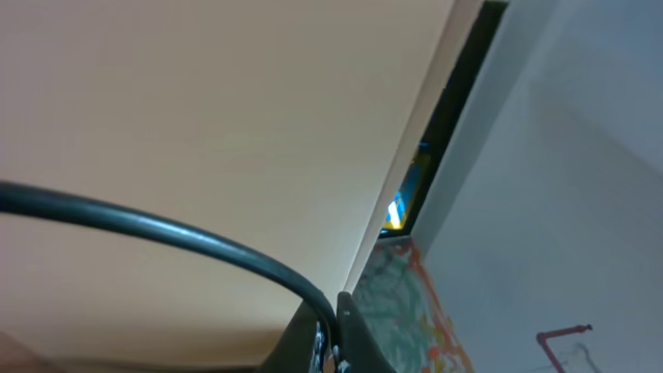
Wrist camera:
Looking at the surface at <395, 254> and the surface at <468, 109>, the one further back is the surface at <395, 254>.
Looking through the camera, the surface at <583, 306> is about 1.89 m away.
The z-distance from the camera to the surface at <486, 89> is 2.17 m.
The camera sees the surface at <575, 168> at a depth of 1.76 m.
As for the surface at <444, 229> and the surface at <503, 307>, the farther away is the surface at <444, 229>.
